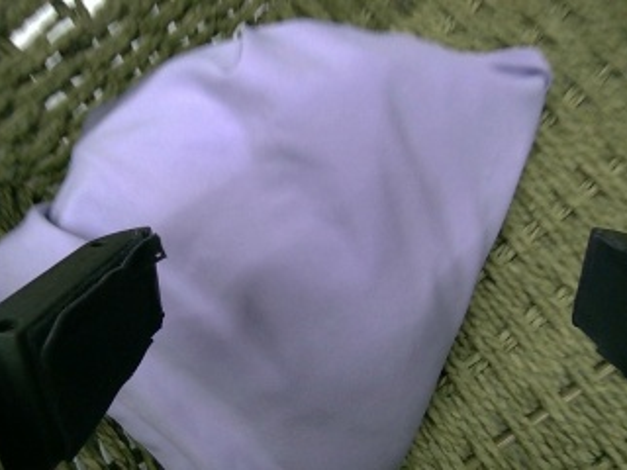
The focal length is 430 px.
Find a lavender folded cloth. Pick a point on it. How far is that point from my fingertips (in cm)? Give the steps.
Where the fingertips would meet: at (373, 242), depth ≈ 11.2 cm
Lavender folded cloth: at (312, 235), depth ≈ 11.0 cm
Ahead = object depth - fingertip depth = 11.0 - 11.2 = -0.2 cm
Right of the fingertips ≈ -1.6 cm
Down from the fingertips ≈ -0.2 cm
Straight-line distance = sqrt(ahead^2 + right^2 + down^2) = sqrt((-0.2)^2 + (-1.6)^2 + (-0.2)^2) = 1.6 cm
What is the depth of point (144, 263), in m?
0.083
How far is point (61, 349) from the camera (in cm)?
6.1
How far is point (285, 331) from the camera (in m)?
0.109
